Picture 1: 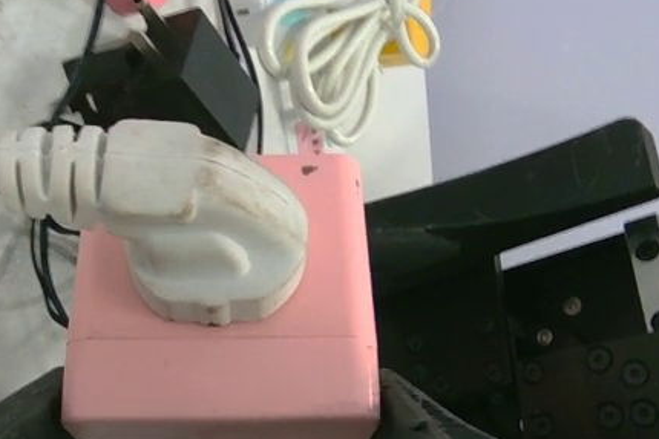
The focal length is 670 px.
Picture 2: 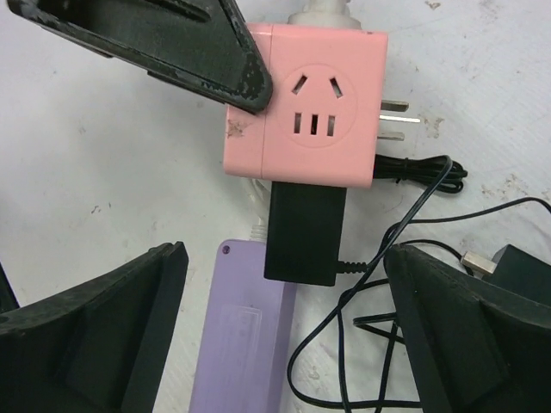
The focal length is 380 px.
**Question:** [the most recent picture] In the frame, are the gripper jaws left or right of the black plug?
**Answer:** left

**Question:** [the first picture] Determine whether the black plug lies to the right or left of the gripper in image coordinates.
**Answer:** left

